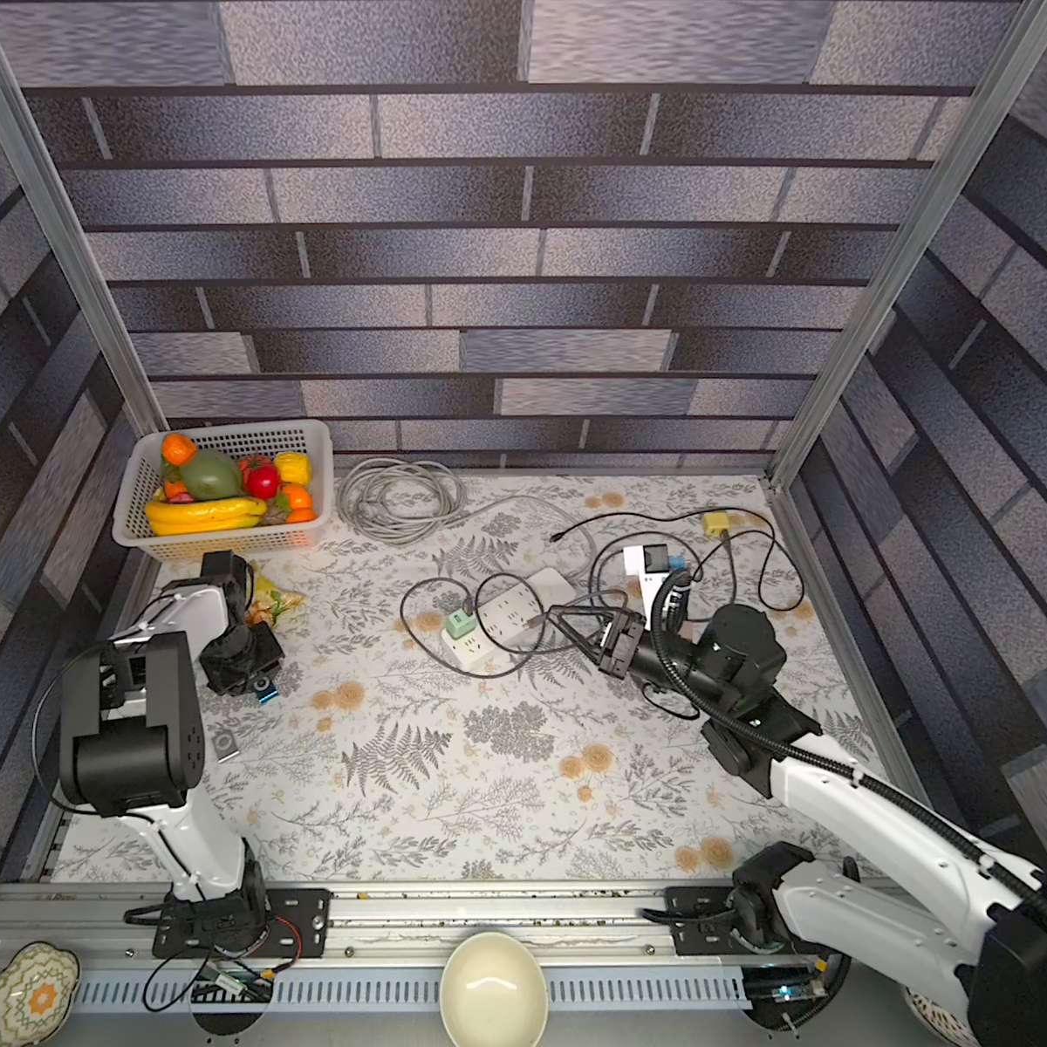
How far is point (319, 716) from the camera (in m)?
0.93
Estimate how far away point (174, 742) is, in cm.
49.0
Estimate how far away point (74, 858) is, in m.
0.80
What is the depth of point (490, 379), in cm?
112.3
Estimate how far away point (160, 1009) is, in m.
0.63
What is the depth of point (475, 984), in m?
0.71
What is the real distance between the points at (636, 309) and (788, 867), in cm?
79.8
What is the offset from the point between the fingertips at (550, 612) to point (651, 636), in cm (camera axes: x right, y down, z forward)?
9.8, 1.8, -5.3
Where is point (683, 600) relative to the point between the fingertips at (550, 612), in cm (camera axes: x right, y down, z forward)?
14.2, -1.7, -2.6
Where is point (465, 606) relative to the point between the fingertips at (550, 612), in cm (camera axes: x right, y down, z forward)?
-9.0, 1.9, 21.8
